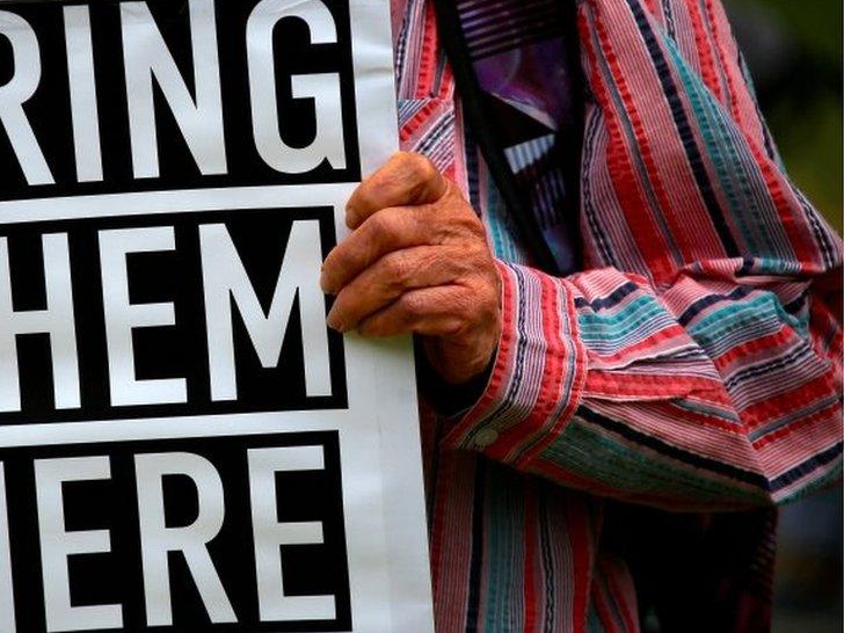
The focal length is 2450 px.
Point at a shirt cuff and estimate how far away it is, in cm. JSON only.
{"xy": [526, 370], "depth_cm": 134.5}
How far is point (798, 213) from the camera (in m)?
1.424
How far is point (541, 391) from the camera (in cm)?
134.9
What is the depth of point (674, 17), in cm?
145.1
